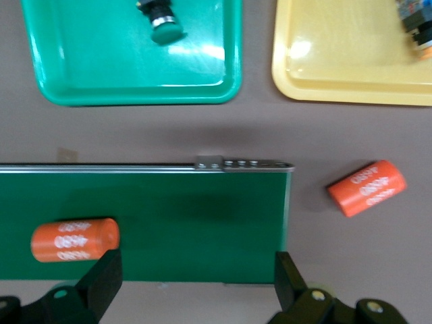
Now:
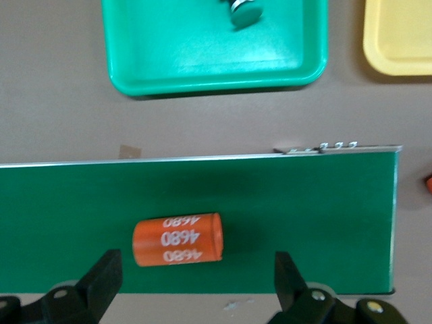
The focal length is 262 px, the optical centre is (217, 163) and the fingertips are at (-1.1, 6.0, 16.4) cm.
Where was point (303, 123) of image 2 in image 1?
[222, 135]
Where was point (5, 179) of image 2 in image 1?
out of view
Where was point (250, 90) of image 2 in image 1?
[174, 104]
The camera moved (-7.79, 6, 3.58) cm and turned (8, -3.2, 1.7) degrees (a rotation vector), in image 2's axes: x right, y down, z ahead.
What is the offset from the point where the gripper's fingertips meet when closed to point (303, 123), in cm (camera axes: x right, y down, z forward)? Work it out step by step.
Same point in image 1: (222, 135)
Lens distortion: small
Corrected for the turn = (222, 135) rotated by (-8, 3.2, -1.7) degrees = (236, 171)
Parallax in x = 236 − 303 = -67 px
Pixels from centre = 236 − 217 = 19 px
Depth = (focal length × move right − pixels from centre × move ahead) ÷ parallax = (262 × (-7.79) − 19 × 3.58) ÷ (-67) = (-2040.98 − 68.02) ÷ (-67) = -2109 ÷ (-67) = 31.5 cm
Right of the camera = (x − centre x) × depth ÷ focal length = (303 − 217) × 31.5 ÷ 262 = 10.3 cm
Down from the camera = (y − centre y) × depth ÷ focal length = (123 − 163) × 31.5 ÷ 262 = -4.8 cm
From the fingertips = (right, down, depth) − fingertips = (10.3, -4.8, 31.5) − (-1.1, 6.0, 16.4) = (11.4, -10.8, 15.1) cm
Would closing now pinch that exact spot? no
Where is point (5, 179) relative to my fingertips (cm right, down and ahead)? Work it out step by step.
Same point in image 1: out of view, so can't triangulate
Depth ≈ 28.3 cm
Right of the camera ≈ -23.3 cm
Down from the camera ≈ 1.8 cm
From the fingertips = (right, down, depth) − fingertips = (-23.3, 1.8, 28.3) − (-1.1, 6.0, 16.4) = (-22.2, -4.2, 11.9) cm
Would closing now pinch that exact spot? no
